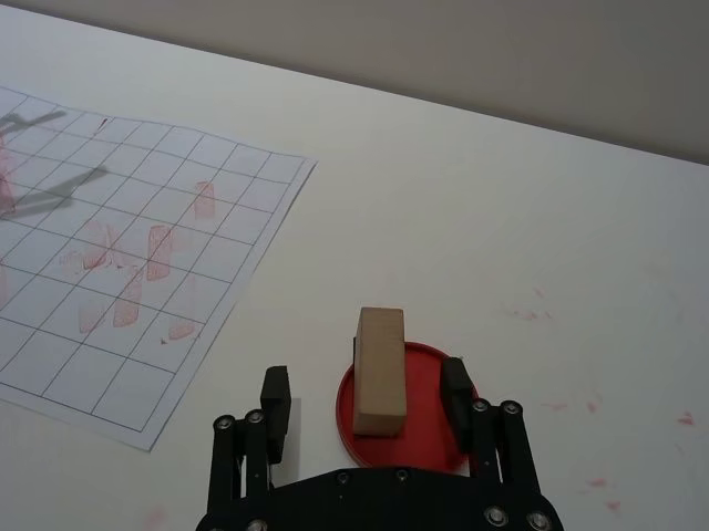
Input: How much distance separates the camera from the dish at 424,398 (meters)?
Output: 0.198 metres
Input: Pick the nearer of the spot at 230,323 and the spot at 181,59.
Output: the spot at 230,323
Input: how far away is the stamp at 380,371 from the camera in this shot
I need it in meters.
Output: 0.172 metres
